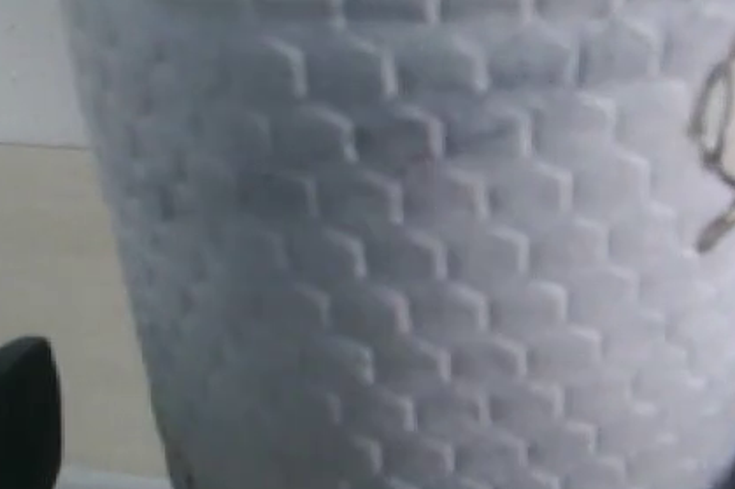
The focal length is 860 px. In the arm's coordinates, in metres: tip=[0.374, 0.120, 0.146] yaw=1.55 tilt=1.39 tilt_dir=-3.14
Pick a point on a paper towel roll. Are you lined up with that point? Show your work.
Paper towel roll: at (448, 67)
Going straight down, the gripper lands: below the image
Error right in the image ≈ 0.009 m
Error up in the image ≈ -0.029 m (as if seen from straight overhead; perspective puts the point's pixel above the landing spot)
Image right, in the arm's axes = (cos(yaw), sin(yaw)) = (cos(1.55), sin(1.55)) = (0.021, 1.000)
Image up, in the arm's axes = (-sin(yaw), cos(yaw)) = (-1.000, 0.021)
Move = error right × image right + error up × image up = 0.009 × (0.021, 1.000) + (-0.029) × (-1.000, 0.021) = (0.029, 0.008) m
New position = tip + move = (0.374, 0.120) + (0.029, 0.008) = (0.403, 0.128) m
Length of the move = √(0.029² + 0.008²) = 0.030 m
Lined up (within 0.02 m)? 0.030 ≥ 0.02, so no
